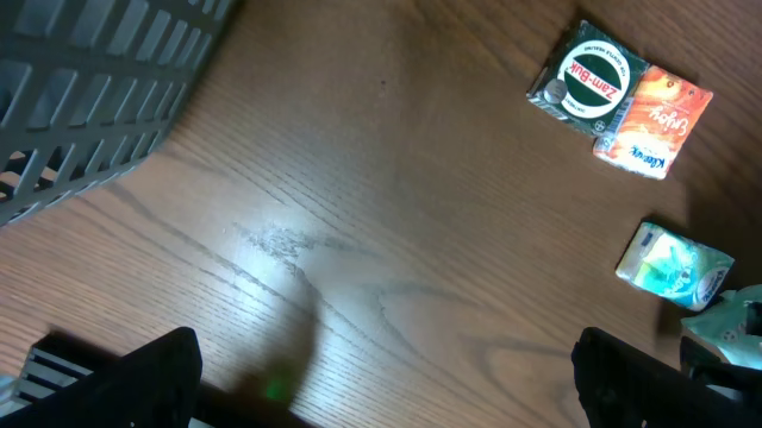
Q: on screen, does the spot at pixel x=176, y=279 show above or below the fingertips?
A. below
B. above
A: B
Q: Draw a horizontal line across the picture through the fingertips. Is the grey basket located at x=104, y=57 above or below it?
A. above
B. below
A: A
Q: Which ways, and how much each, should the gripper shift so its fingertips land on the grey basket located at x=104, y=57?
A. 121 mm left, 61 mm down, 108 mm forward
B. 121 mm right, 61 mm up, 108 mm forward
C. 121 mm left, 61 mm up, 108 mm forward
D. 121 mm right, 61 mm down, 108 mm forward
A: C
